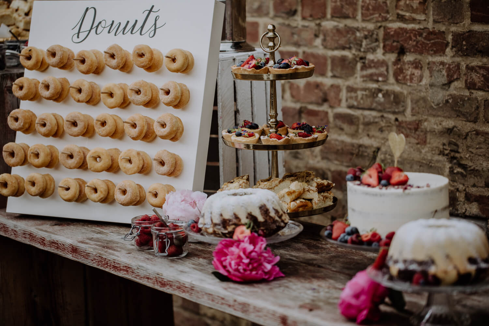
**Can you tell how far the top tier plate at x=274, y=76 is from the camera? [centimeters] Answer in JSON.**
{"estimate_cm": 235.2}

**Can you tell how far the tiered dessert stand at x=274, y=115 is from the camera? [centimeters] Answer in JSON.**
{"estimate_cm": 246.9}

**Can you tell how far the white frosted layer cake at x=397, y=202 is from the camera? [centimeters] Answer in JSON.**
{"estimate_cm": 202.2}

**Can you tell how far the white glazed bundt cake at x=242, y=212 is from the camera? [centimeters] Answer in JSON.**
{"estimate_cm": 212.1}

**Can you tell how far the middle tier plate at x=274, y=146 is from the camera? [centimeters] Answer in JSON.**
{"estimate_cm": 237.0}

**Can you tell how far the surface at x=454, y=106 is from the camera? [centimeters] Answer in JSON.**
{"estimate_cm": 282.1}

